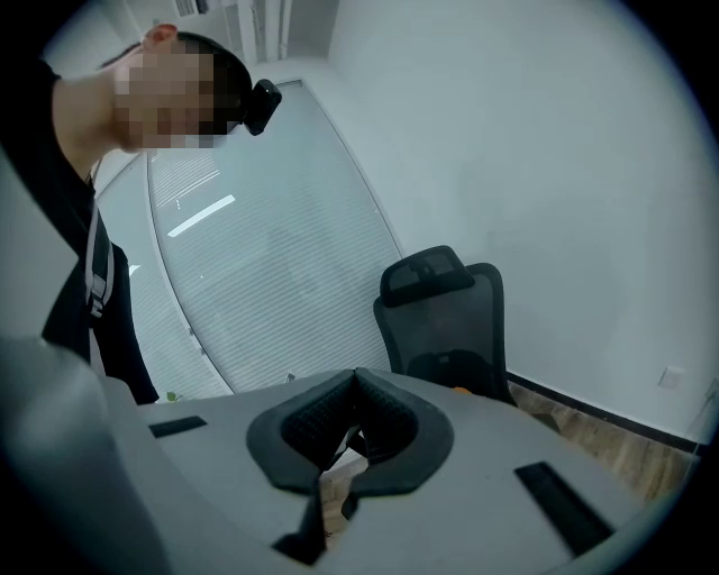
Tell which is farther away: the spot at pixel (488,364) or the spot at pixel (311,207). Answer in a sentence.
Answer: Of the spot at pixel (488,364) and the spot at pixel (311,207), the more remote from the camera is the spot at pixel (311,207).
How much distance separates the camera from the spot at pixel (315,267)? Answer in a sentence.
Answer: From the look of it, the spot at pixel (315,267) is 73.3 centimetres from the camera.
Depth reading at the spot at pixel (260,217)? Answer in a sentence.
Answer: The z-distance from the camera to the spot at pixel (260,217) is 66.1 centimetres.
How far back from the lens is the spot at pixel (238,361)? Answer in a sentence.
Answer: Along the camera's viewing axis, the spot at pixel (238,361) is 64.5 centimetres out.
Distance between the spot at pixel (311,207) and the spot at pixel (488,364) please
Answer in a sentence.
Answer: The spot at pixel (311,207) and the spot at pixel (488,364) are 93.0 centimetres apart.
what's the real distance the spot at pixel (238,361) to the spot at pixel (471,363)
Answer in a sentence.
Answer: The spot at pixel (238,361) and the spot at pixel (471,363) are 95.3 centimetres apart.
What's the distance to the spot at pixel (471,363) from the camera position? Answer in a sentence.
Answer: Measured from the camera, the spot at pixel (471,363) is 49.0 centimetres away.
